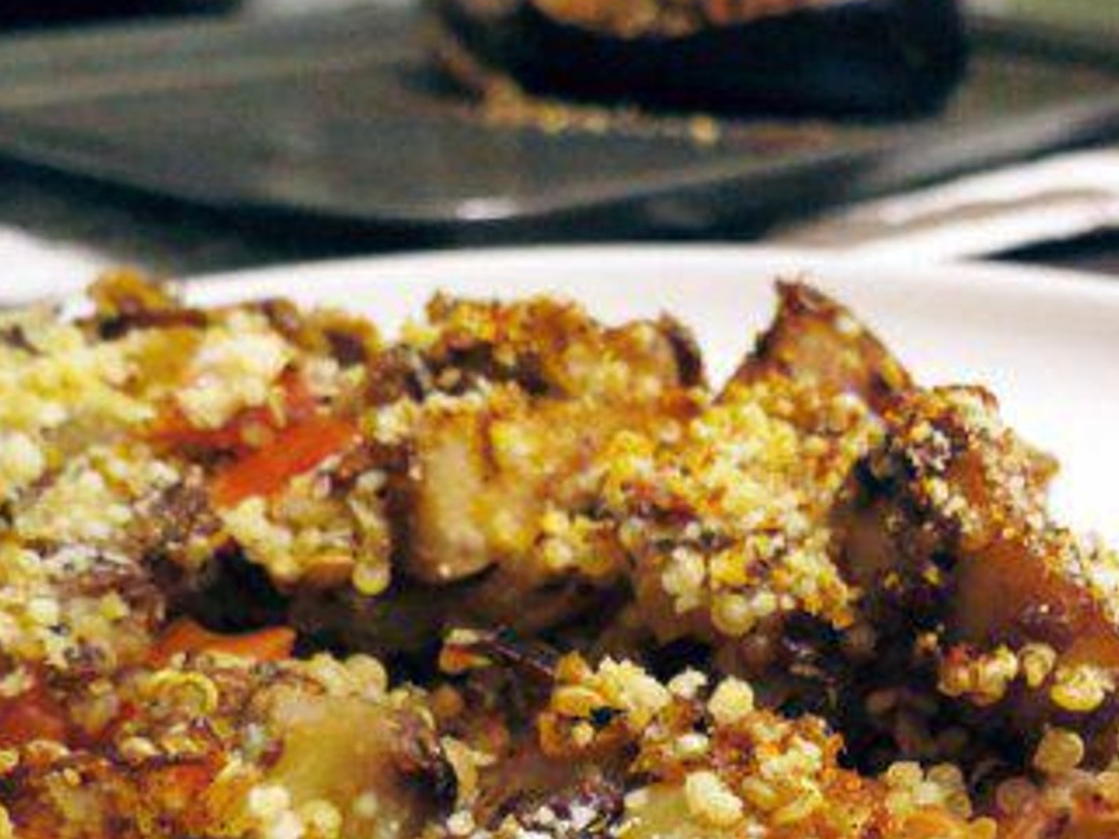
Compute the depth of the stuffed eggplant half located at [710, 29] in camera coordinates. Use centimetres. Roughly is fine. Don't use digits.
Eighty-eight centimetres.
